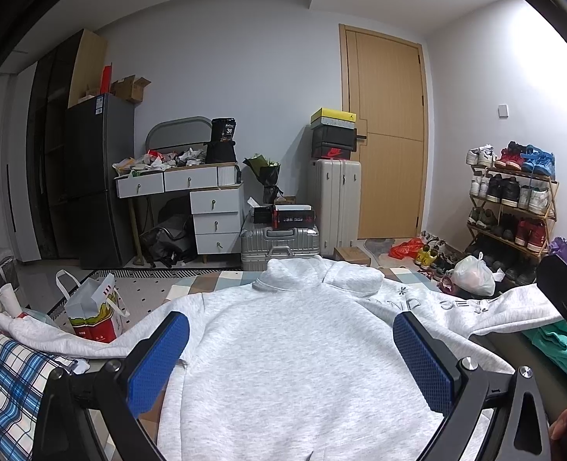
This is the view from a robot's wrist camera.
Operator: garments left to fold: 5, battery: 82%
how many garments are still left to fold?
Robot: There are 5 garments left to fold.
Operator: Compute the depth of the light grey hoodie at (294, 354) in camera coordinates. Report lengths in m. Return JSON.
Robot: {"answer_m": 0.36}
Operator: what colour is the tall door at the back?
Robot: light brown
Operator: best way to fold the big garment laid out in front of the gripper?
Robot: Smooth it flat first, then pinch each sleeve near the cuff and fold it in toward the middle.
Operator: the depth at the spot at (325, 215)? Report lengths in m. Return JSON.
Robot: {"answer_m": 1.50}
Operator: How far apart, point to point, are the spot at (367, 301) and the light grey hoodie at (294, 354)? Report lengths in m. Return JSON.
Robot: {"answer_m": 0.20}
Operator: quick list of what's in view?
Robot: long-sleeved top, shoe rack, shoes, suitcase, desk with drawers, door, fridge
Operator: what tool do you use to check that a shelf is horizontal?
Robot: a spirit level
